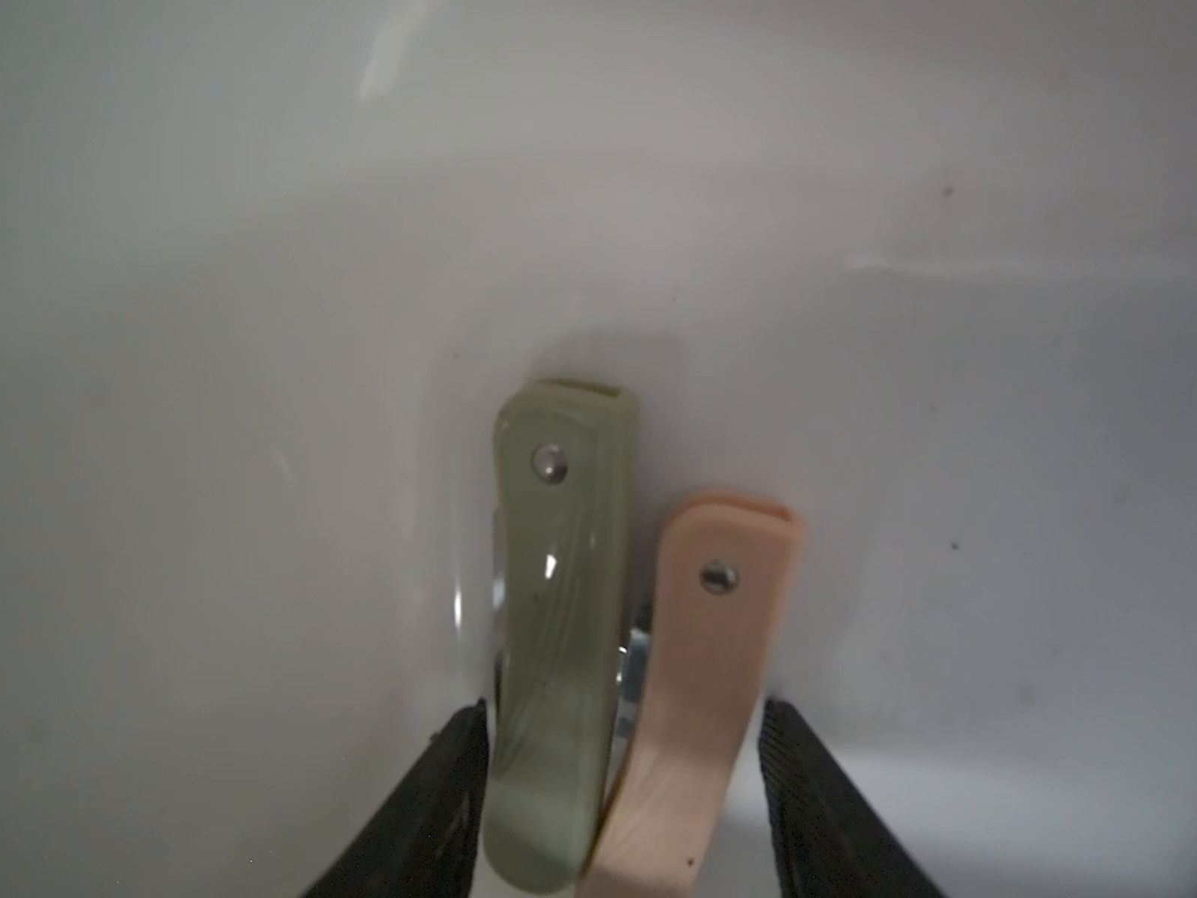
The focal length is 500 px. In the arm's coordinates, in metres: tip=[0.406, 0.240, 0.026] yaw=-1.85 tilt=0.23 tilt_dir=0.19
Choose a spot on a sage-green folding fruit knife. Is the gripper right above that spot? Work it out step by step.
Sage-green folding fruit knife: at (556, 622)
Spot straight below the gripper: (627, 736)
Gap right in the image ≈ -0.011 m
Gap up in the image ≈ 0.027 m
Image right, in the arm's axes = (cos(yaw), sin(yaw)) = (cos(-1.85), sin(-1.85)) = (-0.276, -0.961)
Image up, in the arm's axes = (-sin(yaw), cos(yaw)) = (0.961, -0.276)
Move = gap right × image right + gap up × image up = -0.011 × (-0.276, -0.961) + 0.027 × (0.961, -0.276) = (0.029, 0.003) m
New position = tip + move = (0.406, 0.240) + (0.029, 0.003) = (0.435, 0.243) m
Distance to move = √(0.029² + 0.003²) = 0.029 m
Lined up (within 0.02 m)? 0.029 ≥ 0.02, so no
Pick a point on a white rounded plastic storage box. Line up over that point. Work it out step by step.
White rounded plastic storage box: at (1010, 348)
Spot straight below the gripper: (627, 736)
Gap right in the image ≈ 0.056 m
Gap up in the image ≈ 0.067 m
Image right, in the arm's axes = (cos(yaw), sin(yaw)) = (cos(-1.85), sin(-1.85)) = (-0.276, -0.961)
Image up, in the arm's axes = (-sin(yaw), cos(yaw)) = (0.961, -0.276)
Move = gap right × image right + gap up × image up = 0.056 × (-0.276, -0.961) + 0.067 × (0.961, -0.276) = (0.049, -0.072) m
New position = tip + move = (0.406, 0.240) + (0.049, -0.072) = (0.455, 0.168) m
Distance to move = √(0.049² + (-0.072)²) = 0.087 m
Lined up before moving (within 0.02 m)? 0.087 ≥ 0.02, so no
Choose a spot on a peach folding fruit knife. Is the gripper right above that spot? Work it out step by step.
Peach folding fruit knife: at (699, 662)
Spot straight below the gripper: (627, 736)
Gap right in the image ≈ 0.012 m
Gap up in the image ≈ 0.018 m
Image right, in the arm's axes = (cos(yaw), sin(yaw)) = (cos(-1.85), sin(-1.85)) = (-0.276, -0.961)
Image up, in the arm's axes = (-sin(yaw), cos(yaw)) = (0.961, -0.276)
Move = gap right × image right + gap up × image up = 0.012 × (-0.276, -0.961) + 0.018 × (0.961, -0.276) = (0.014, -0.017) m
New position = tip + move = (0.406, 0.240) + (0.014, -0.017) = (0.420, 0.223) m
Distance to move = √(0.014² + (-0.017)²) = 0.022 m
Lined up (within 0.02 m)? 0.022 ≥ 0.02, so no
